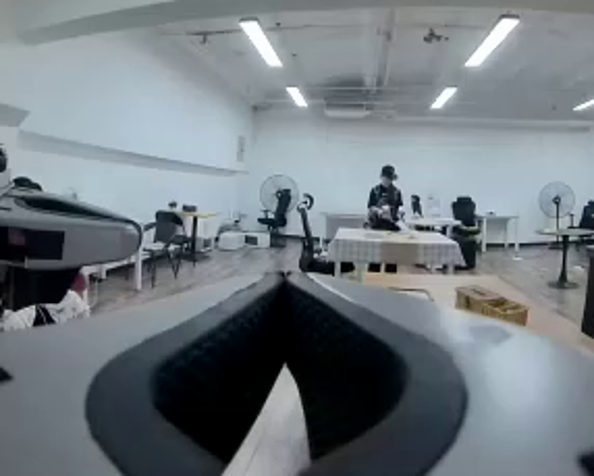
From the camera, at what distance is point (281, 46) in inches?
176.62

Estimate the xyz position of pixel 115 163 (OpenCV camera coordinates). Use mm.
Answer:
(-2317, -827, 3578)

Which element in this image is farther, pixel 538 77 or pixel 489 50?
pixel 538 77

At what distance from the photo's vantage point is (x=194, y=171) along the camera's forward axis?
18.194 feet

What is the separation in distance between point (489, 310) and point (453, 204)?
6.24m

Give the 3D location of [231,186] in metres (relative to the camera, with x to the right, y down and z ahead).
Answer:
(-1.556, -1.186, 7.334)

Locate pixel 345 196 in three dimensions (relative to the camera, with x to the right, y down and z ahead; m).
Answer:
(1.087, -0.889, 6.945)

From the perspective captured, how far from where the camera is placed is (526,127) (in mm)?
6062

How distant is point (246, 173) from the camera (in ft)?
25.01

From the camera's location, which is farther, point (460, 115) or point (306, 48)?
point (460, 115)

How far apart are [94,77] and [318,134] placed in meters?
5.05

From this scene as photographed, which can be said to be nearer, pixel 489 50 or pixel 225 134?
pixel 489 50

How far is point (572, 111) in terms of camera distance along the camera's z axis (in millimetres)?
5639

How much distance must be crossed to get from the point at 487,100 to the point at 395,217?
456.3 centimetres

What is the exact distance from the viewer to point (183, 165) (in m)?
5.14

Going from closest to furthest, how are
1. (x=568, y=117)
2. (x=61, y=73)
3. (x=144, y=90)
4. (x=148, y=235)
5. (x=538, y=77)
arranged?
1. (x=61, y=73)
2. (x=144, y=90)
3. (x=148, y=235)
4. (x=538, y=77)
5. (x=568, y=117)

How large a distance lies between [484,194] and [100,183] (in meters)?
7.35

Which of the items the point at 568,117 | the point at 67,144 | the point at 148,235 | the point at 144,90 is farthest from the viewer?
the point at 568,117

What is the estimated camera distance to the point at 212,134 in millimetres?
5799

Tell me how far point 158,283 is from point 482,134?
6.97 m

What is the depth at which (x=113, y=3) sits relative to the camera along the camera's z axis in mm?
1343

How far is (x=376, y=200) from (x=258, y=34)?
2.53 m

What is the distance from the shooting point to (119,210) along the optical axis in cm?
383.6
